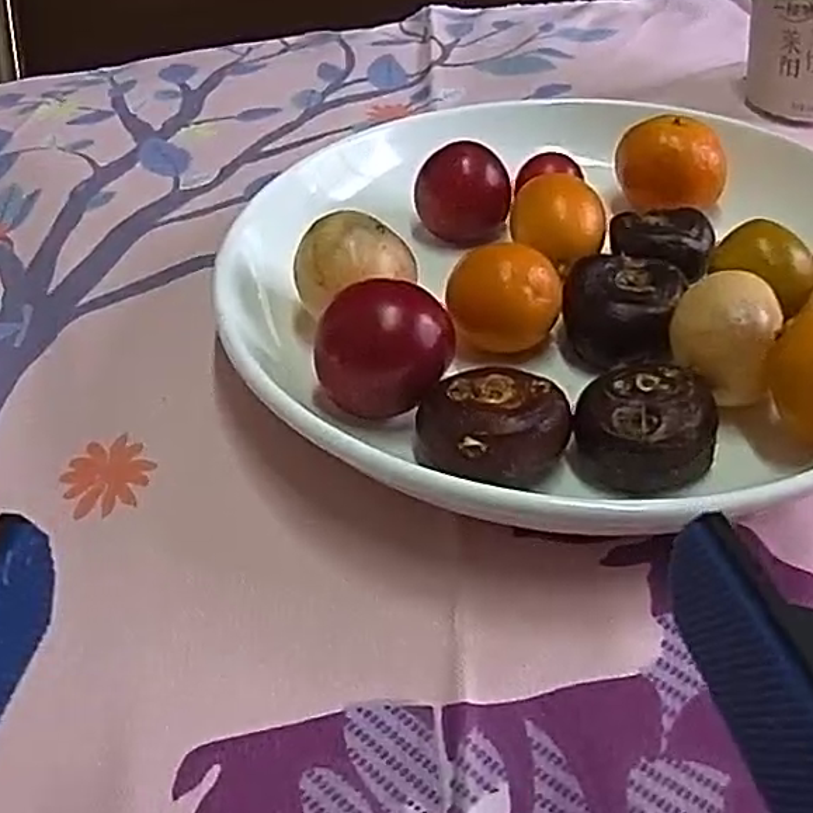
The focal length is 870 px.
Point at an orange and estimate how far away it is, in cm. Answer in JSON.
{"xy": [671, 160], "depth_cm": 32.5}
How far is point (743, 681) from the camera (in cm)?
8.6
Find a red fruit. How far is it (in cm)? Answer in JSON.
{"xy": [384, 332], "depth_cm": 24.0}
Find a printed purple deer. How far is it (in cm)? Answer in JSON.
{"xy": [570, 801], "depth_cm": 16.0}
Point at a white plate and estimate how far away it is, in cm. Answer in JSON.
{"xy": [781, 180], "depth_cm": 33.6}
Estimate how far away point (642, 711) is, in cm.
17.6
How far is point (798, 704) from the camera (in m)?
0.073
